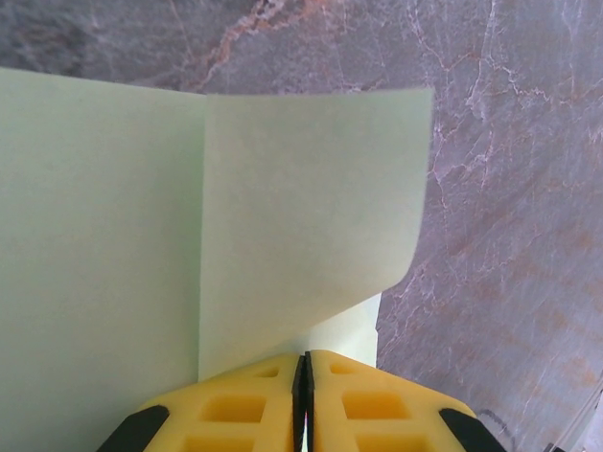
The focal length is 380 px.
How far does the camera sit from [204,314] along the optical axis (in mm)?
70

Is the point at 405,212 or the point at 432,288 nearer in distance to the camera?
the point at 405,212

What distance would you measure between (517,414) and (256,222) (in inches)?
11.00

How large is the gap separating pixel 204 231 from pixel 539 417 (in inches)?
14.49

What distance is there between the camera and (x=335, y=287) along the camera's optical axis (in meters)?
0.093

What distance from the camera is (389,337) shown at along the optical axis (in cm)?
11.9

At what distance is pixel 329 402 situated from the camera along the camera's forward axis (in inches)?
2.56

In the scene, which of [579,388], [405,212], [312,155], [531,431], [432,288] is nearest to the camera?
[312,155]

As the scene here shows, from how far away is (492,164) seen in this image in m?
0.132

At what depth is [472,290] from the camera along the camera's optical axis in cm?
15.1

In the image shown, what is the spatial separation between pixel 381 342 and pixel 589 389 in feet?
1.740

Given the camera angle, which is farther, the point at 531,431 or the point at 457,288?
the point at 531,431

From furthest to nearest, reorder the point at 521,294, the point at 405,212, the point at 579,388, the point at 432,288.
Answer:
the point at 579,388, the point at 521,294, the point at 432,288, the point at 405,212

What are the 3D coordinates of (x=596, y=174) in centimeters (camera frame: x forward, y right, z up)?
(22.6, 17.6, 3.1)

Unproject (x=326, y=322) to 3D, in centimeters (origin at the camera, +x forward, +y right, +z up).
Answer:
(9.5, 0.6, -2.4)

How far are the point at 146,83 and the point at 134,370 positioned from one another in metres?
0.046

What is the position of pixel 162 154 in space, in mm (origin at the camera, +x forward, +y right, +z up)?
(58, -21, 11)

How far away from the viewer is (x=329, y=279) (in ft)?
0.298

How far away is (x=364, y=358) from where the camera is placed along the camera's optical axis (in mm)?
111

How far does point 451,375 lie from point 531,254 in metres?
0.075

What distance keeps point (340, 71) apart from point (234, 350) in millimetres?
61

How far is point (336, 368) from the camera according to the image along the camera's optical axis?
8.0cm
